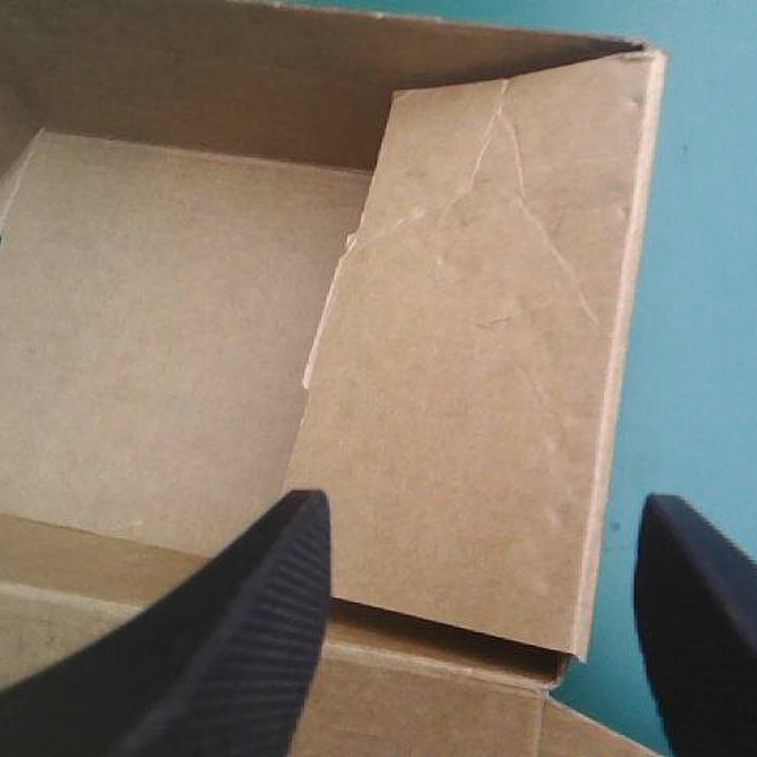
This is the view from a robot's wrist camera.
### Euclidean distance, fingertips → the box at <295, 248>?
24.9cm.

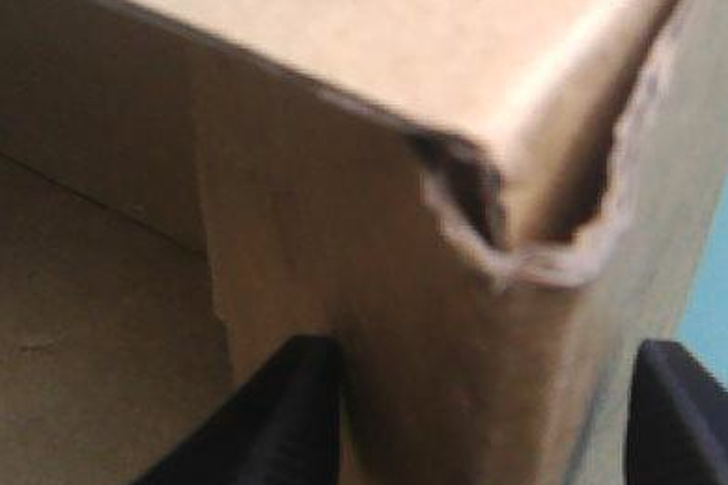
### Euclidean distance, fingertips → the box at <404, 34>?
5.9cm.

